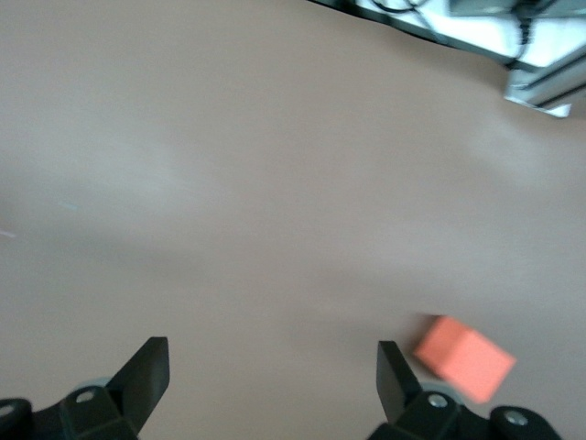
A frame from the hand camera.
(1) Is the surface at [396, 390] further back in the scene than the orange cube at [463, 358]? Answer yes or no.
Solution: no
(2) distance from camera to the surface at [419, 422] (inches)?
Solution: 3.7 in from the camera.
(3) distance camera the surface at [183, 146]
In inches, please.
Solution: Around 17.0 in.
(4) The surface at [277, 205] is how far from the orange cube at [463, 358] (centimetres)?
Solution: They're about 27.3 cm apart.
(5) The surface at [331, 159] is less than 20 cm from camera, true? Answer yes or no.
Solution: no
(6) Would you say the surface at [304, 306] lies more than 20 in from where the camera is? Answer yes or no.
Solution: no
